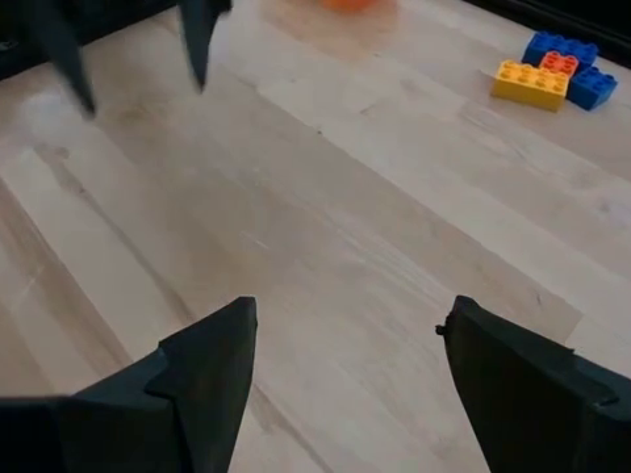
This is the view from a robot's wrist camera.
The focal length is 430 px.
Input: Looking at the picture, are the fingertips to the right or to the left of the yellow block at pixel x=533, y=86?
Output: Left
Input: Answer left or right: which side of the hand is the small blue brick at pixel x=592, y=87 on in the photo?
Output: Right
Input: If we want the gripper farther from the small orange brick at pixel x=556, y=63, do we nudge it right or left?
Output: Left
